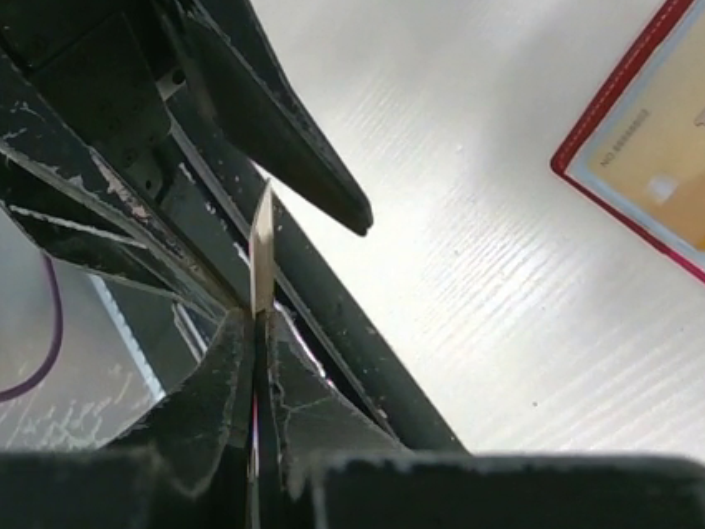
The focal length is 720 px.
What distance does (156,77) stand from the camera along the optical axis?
0.210 meters

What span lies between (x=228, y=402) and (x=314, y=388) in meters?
0.013

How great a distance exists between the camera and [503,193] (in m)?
0.322

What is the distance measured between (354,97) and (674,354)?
18.6 cm

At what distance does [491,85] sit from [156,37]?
0.169 metres

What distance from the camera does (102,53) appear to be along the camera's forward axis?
191 mm

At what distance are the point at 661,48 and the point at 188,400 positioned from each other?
0.795 ft

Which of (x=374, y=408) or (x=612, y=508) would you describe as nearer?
(x=612, y=508)

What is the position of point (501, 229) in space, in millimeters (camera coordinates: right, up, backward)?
(64, 15, -323)

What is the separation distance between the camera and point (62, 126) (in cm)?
16.1

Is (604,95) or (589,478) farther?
(604,95)

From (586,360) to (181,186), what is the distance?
0.260m

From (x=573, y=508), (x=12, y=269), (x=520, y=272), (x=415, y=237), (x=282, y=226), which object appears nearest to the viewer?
(x=573, y=508)

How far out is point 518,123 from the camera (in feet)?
1.036

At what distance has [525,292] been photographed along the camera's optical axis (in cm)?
31.9

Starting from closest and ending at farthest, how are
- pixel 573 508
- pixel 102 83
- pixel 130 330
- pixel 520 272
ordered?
pixel 573 508 → pixel 102 83 → pixel 520 272 → pixel 130 330

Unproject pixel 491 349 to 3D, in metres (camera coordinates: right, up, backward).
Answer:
(0.060, -0.037, -0.330)

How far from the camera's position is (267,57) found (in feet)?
0.598

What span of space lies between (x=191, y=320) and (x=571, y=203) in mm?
240

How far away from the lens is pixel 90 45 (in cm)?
18.6

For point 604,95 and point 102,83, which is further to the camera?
point 604,95

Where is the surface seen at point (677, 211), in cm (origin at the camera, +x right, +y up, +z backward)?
(11.6, 1.9, -27.4)

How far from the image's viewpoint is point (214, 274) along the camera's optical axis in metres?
0.181
